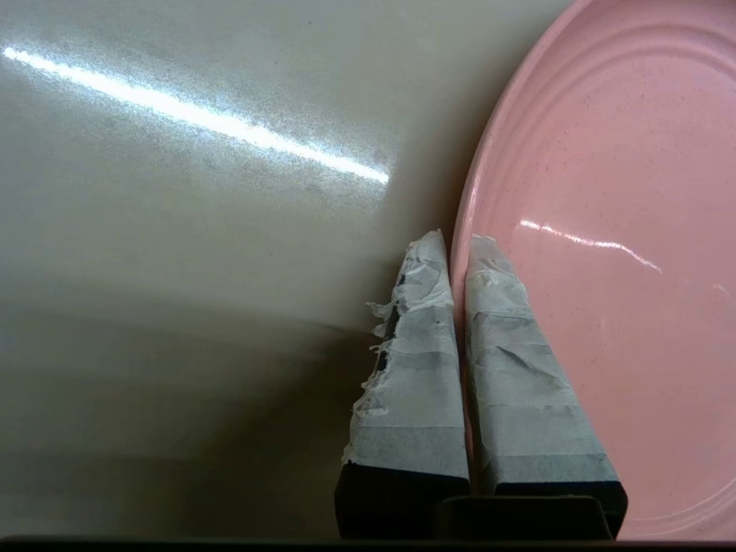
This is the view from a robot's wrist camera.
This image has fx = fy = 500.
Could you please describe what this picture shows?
A gripper with two tape-wrapped fingers is positioned around the rim of a pink plate on a pale, shiny surface.

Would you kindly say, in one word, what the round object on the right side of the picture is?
Plate

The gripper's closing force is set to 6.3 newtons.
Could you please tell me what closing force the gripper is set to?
6.3 newtons

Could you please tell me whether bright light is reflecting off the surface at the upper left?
Yes, there is a bright streak of reflected light there.

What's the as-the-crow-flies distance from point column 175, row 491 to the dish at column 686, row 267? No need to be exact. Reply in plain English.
~0.18 metres

